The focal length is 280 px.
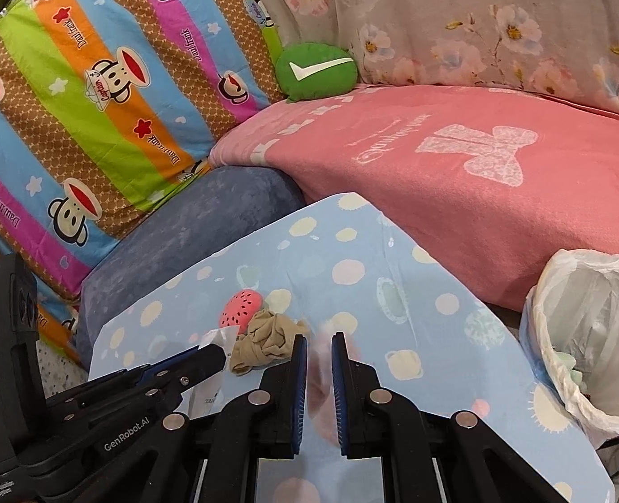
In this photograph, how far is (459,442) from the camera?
5.1cm

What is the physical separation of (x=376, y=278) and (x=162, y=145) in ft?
2.886

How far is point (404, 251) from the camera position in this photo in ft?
1.221

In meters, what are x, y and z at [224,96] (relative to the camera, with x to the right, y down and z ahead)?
(-0.333, -0.611, 0.929)

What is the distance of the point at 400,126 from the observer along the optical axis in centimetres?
59.8

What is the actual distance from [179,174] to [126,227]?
0.281 m

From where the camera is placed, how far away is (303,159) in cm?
65.5

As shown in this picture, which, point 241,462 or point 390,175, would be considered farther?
point 390,175

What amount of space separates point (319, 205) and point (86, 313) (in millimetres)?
729

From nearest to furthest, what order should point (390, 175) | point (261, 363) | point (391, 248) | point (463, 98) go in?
point (261, 363), point (391, 248), point (390, 175), point (463, 98)

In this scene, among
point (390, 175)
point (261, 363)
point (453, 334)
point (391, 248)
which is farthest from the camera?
point (390, 175)

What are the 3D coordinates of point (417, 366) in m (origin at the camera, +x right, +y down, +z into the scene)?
(0.109, 0.115, 0.250)

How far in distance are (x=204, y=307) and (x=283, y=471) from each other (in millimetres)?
285

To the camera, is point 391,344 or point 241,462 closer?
point 241,462

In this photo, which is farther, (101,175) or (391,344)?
(101,175)

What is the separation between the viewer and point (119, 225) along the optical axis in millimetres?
810

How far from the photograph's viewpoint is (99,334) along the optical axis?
0.499 meters

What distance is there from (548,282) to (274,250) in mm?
408

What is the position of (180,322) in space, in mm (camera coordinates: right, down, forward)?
(-216, 114, 419)

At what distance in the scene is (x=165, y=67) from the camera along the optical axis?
2.333ft

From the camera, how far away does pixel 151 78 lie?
0.692m

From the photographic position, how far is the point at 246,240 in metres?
0.525

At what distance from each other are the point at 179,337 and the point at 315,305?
231mm
